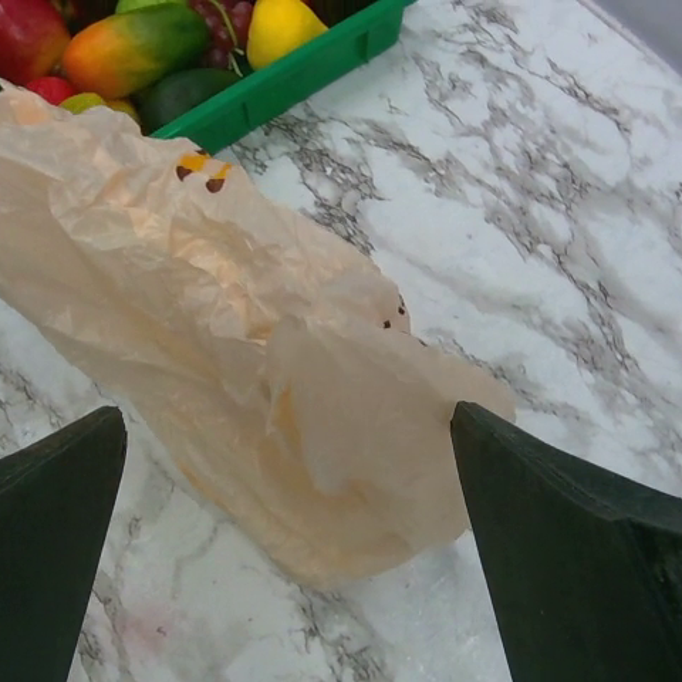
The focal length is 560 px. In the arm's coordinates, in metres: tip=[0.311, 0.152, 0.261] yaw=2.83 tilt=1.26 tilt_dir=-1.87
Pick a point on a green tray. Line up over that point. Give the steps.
Green tray: at (277, 85)
Where the gripper would land: (295, 448)
Offset right in the picture: about -0.025 m
Offset up in the picture: about 0.331 m
Picture right, in the arm's axes = (cos(yaw), sin(yaw)) = (cos(2.83), sin(2.83)) = (-0.952, 0.307)
Picture up, in the arm's axes = (-sin(yaw), cos(yaw)) = (-0.307, -0.952)
Move = offset right * picture right + offset up * picture up = -0.025 * (-0.952, 0.307) + 0.331 * (-0.307, -0.952) = (-0.078, -0.323) m
Goal = tip + move = (0.311, 0.152) + (-0.078, -0.323) = (0.233, -0.171) m
Length of the move = sqrt((-0.078)^2 + (-0.323)^2) = 0.332 m
Lined up before moving (within 0.02 m)? 0.332 >= 0.02, so no
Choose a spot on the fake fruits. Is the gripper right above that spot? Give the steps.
Fake fruits: at (135, 50)
Where the gripper would land: (295, 448)
Offset right in the picture: about -0.130 m
Offset up in the picture: about 0.330 m
Picture right, in the arm's axes = (cos(yaw), sin(yaw)) = (cos(2.83), sin(2.83)) = (-0.952, 0.307)
Picture up, in the arm's axes = (-sin(yaw), cos(yaw)) = (-0.307, -0.952)
Move = offset right * picture right + offset up * picture up = -0.130 * (-0.952, 0.307) + 0.330 * (-0.307, -0.952) = (0.022, -0.354) m
Goal = tip + move = (0.311, 0.152) + (0.022, -0.354) = (0.333, -0.202) m
Length of the move = sqrt(0.022^2 + (-0.354)^2) = 0.355 m
Lined up (within 0.02 m)? 0.355 >= 0.02, so no
